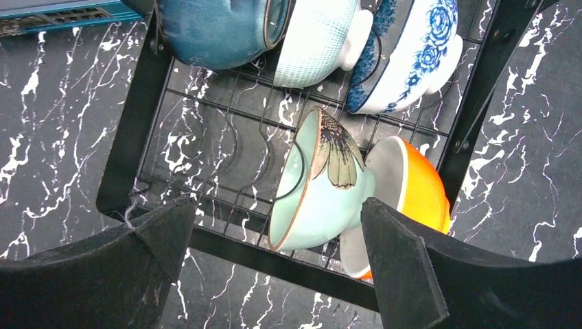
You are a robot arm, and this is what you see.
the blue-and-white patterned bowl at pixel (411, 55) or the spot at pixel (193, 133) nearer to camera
The blue-and-white patterned bowl at pixel (411, 55).
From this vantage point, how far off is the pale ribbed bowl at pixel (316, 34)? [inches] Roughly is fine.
8 in.
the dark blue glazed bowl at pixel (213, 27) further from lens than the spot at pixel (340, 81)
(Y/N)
N.
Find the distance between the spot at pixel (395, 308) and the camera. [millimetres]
102 mm.
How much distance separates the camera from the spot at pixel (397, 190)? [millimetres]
201 mm.
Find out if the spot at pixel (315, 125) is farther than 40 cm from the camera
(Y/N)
N.
